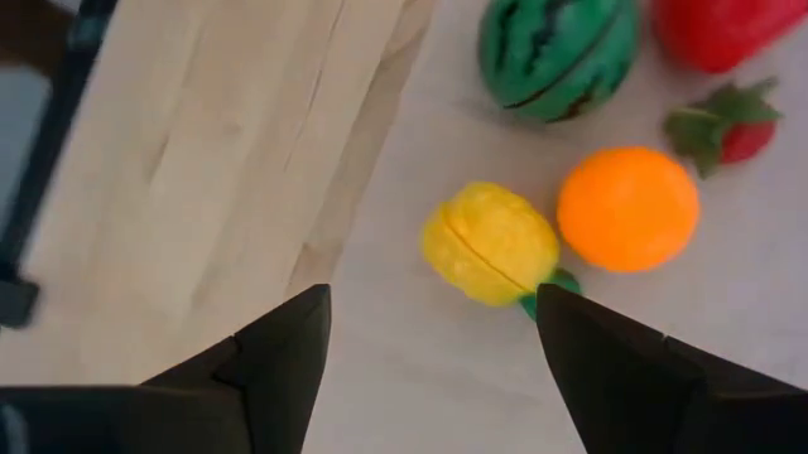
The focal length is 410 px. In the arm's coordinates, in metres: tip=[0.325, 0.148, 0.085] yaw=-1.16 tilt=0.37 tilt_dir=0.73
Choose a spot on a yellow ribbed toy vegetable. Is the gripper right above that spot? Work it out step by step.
Yellow ribbed toy vegetable: pixel (489, 244)
Where the gripper would land: (444, 274)
Error right in the picture ≈ 0.018 m
Error up in the picture ≈ 0.013 m
Picture right, in the arm's axes = (cos(yaw), sin(yaw)) = (cos(-1.16), sin(-1.16)) = (0.399, -0.917)
Picture up, in the arm's axes = (-sin(yaw), cos(yaw)) = (0.917, 0.399)
Move = error right · picture right + error up · picture up = 0.018 · (0.399, -0.917) + 0.013 · (0.917, 0.399) = (0.019, -0.011) m
Target = tip + move = (0.325, 0.148) + (0.019, -0.011) = (0.344, 0.137) m
Distance to move = √(0.019² + (-0.011)²) = 0.022 m
Lined up (within 0.02 m)? 0.022 ≥ 0.02, so no
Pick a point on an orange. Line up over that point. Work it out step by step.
Orange: pixel (629, 194)
Where the gripper would land: (444, 274)
Error right in the picture ≈ 0.071 m
Error up in the picture ≈ 0.032 m
Picture right, in the arm's axes = (cos(yaw), sin(yaw)) = (cos(-1.16), sin(-1.16)) = (0.399, -0.917)
Picture up, in the arm's axes = (-sin(yaw), cos(yaw)) = (0.917, 0.399)
Move = error right · picture right + error up · picture up = 0.071 · (0.399, -0.917) + 0.032 · (0.917, 0.399) = (0.058, -0.052) m
Target = tip + move = (0.325, 0.148) + (0.058, -0.052) = (0.383, 0.096) m
Distance to move = √(0.058² + (-0.052)²) = 0.078 m
Lined up before the move (within 0.02 m)? 0.078 ≥ 0.02, so no
